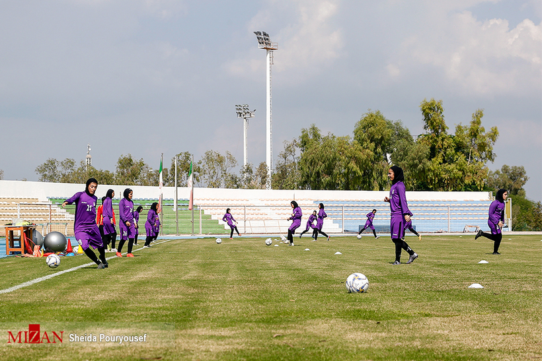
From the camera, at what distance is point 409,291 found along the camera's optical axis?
7566mm

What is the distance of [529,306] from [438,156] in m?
62.0

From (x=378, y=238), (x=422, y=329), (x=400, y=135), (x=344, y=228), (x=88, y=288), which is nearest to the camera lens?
(x=422, y=329)

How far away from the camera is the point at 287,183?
7056cm

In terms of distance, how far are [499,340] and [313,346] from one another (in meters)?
1.69

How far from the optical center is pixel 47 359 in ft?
13.0

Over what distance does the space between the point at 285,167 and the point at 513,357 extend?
2697 inches

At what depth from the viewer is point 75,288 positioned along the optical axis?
8.02 meters

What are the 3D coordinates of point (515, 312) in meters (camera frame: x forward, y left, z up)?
(5.88, -2.78, -1.50)

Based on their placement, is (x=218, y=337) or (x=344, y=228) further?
(x=344, y=228)

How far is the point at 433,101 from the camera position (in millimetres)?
64438

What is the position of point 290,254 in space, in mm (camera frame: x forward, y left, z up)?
(16688, -630, -2391)

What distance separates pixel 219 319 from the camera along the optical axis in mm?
5465

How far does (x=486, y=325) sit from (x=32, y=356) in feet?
13.8

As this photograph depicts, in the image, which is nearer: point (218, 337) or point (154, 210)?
point (218, 337)

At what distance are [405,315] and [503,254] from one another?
1225cm

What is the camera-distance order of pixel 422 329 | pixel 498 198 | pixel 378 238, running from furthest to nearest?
pixel 378 238, pixel 498 198, pixel 422 329

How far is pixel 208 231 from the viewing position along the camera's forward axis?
40.4 meters

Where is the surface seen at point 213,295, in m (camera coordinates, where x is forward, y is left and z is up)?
(7.20, 0.81, -1.60)

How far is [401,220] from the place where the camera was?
12.0 metres

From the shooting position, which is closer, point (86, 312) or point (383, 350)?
point (383, 350)

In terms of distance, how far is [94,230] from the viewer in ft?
36.5

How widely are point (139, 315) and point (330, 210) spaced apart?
120ft
